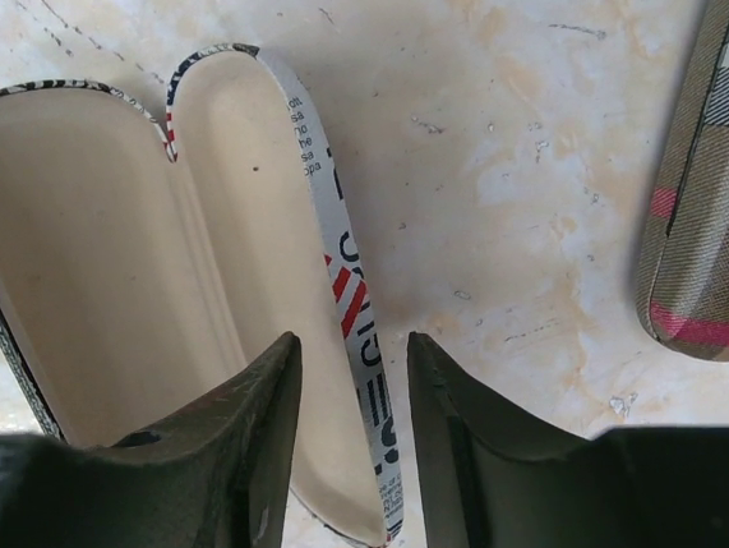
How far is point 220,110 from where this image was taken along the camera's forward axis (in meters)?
0.150

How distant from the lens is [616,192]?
17.6 centimetres

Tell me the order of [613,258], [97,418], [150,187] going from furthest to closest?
1. [613,258]
2. [150,187]
3. [97,418]

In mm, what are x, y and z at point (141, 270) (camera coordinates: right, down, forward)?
(-75, -1, 168)

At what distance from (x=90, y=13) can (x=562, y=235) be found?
0.550 feet

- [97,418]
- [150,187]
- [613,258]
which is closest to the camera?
[97,418]

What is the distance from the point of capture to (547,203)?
175 millimetres

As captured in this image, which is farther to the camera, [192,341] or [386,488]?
[192,341]

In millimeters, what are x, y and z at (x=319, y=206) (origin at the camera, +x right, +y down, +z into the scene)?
(-11, -16, 119)

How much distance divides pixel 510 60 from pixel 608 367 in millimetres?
124

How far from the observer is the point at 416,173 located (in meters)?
0.168

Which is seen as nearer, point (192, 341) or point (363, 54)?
point (363, 54)

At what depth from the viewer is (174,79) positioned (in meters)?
0.138

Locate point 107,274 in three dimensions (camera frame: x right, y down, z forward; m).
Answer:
(-0.079, 0.000, 0.154)

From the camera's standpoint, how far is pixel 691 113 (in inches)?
6.05

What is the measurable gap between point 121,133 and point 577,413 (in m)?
0.197

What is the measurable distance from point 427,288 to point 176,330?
0.091 m

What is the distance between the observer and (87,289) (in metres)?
0.144

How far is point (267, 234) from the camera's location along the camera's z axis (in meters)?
0.171

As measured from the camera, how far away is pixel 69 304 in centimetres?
13.6

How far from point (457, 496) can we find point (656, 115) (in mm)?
153

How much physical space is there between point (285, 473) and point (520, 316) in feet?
0.360

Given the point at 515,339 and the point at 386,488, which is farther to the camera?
the point at 515,339
